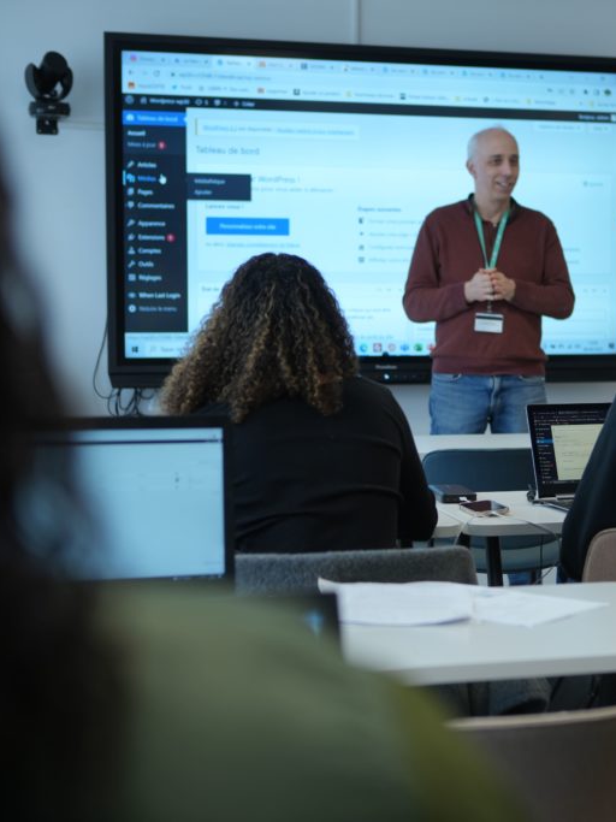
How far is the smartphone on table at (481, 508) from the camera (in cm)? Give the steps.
Edges: (462, 508), (508, 508)
Actual size: about 13.3 cm
Apparent size = 508 - 462 = 46 px
Focal length: about 1220 px
Depth = focal length * actual size / apparent size = 1220 * 13.3 / 46 = 352.7 cm
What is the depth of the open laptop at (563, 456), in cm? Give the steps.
Edges: (566, 403), (566, 510)
Actual size: about 32.6 cm
Apparent size = 510 - 403 = 107 px
Depth = focal length * actual size / apparent size = 1220 * 32.6 / 107 = 371.7 cm
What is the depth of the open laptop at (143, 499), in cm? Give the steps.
Edges: (28, 500), (228, 500)
Actual size: about 33.7 cm
Apparent size = 228 - 28 = 200 px
Depth = focal length * actual size / apparent size = 1220 * 33.7 / 200 = 205.6 cm
